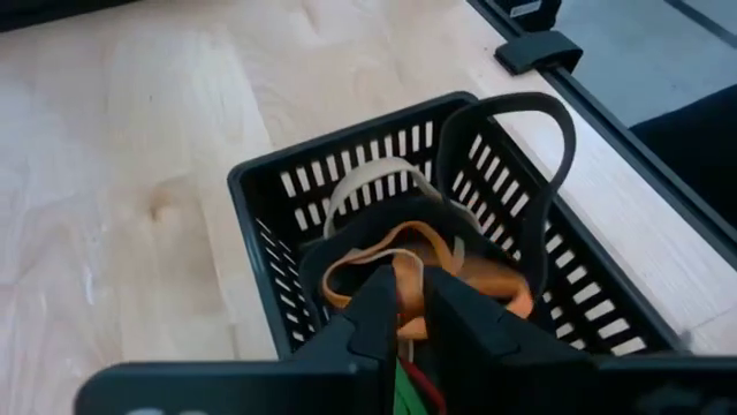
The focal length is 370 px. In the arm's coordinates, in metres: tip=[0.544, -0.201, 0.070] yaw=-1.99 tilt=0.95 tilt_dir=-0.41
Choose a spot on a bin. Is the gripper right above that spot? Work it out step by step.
Bin: pixel (288, 197)
Where the gripper would land: (397, 339)
Gap right in the image ~ -0.047 m
Gap up in the image ~ 0.051 m
Image right, in the arm's axes = (cos(yaw), sin(yaw)) = (cos(-1.99), sin(-1.99)) = (-0.407, -0.913)
Image up, in the arm's axes = (-sin(yaw), cos(yaw)) = (0.913, -0.407)
Move = gap right * image right + gap up * image up = -0.047 * (-0.407, -0.913) + 0.051 * (0.913, -0.407) = (0.066, 0.022) m
New position = tip + move = (0.544, -0.201) + (0.066, 0.022) = (0.610, -0.179) m
Length of the move = sqrt(0.066**2 + 0.022**2) = 0.070 m
Lined up (within 0.02 m)? 0.070 >= 0.02, so no
